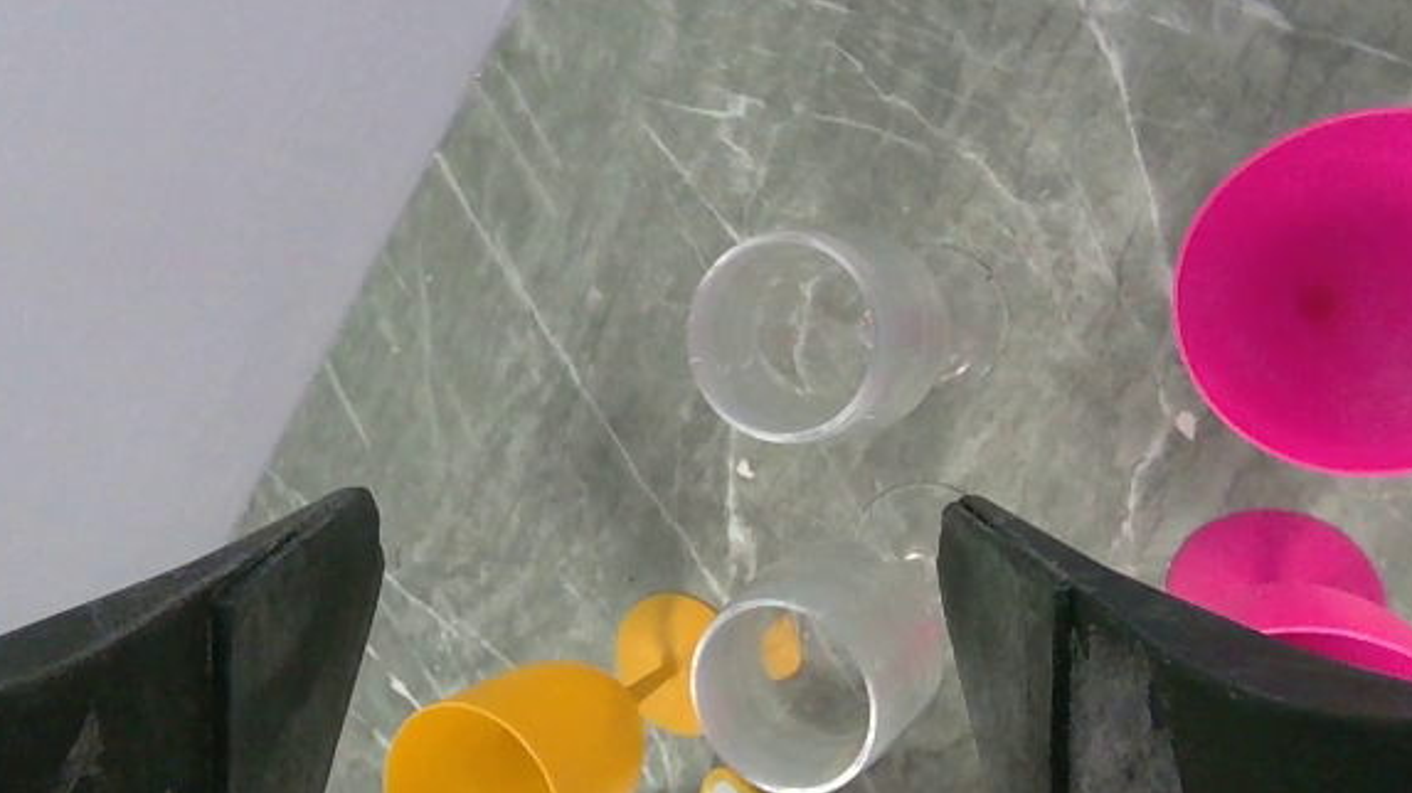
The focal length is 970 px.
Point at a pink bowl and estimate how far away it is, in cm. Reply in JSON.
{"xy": [1322, 269], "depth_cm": 31.6}
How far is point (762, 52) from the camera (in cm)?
45.1
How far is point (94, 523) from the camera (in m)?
0.545
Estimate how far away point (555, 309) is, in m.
0.514
